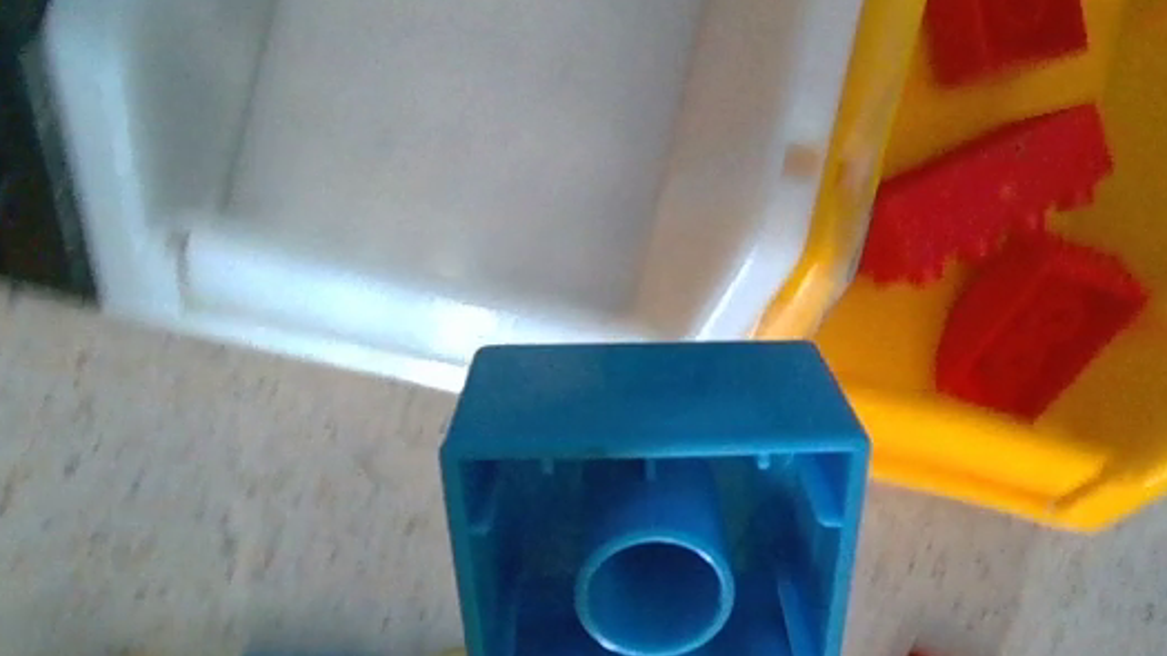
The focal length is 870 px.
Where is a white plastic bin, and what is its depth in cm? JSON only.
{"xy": [403, 112], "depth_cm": 20.5}
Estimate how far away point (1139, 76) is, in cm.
23.7
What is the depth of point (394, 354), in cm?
18.0
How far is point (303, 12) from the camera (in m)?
0.20
